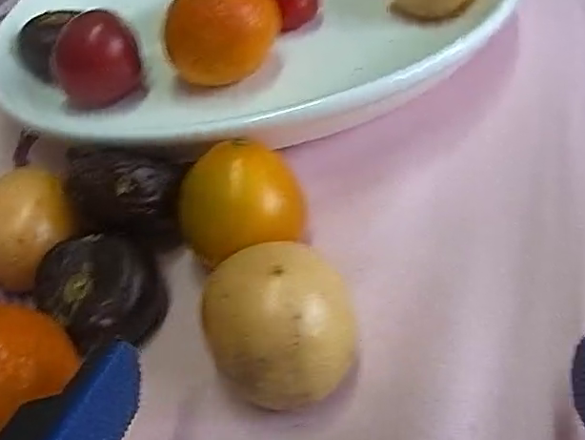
[request] Not the length, the width: how wide is the pale fruit?
[reply] Something like 3.6cm.
